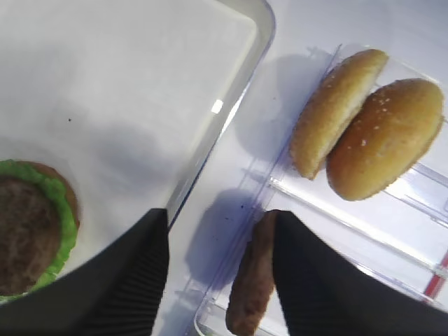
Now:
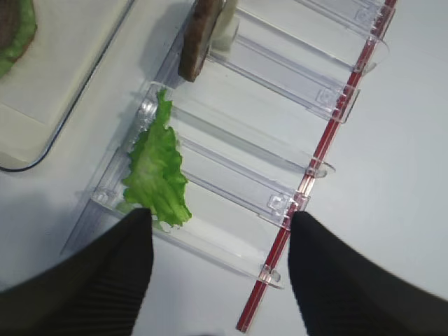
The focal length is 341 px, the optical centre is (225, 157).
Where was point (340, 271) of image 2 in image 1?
on the gripper
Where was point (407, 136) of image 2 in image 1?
out of view
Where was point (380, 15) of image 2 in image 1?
out of view
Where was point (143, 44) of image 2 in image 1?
[191, 239]
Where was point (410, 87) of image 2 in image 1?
out of view
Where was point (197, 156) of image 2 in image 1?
out of view
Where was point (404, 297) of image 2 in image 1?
on the gripper
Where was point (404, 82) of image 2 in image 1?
out of view
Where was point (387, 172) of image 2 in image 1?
out of view
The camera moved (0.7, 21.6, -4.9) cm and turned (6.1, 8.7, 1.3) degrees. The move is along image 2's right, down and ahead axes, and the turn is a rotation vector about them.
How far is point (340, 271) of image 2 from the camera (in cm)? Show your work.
Same point in image 1: it moves with the camera, so can't triangulate
Depth ≈ 7.9 cm
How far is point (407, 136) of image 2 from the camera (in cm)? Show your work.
Same point in image 1: out of view, so can't triangulate
Depth ≈ 35.2 cm
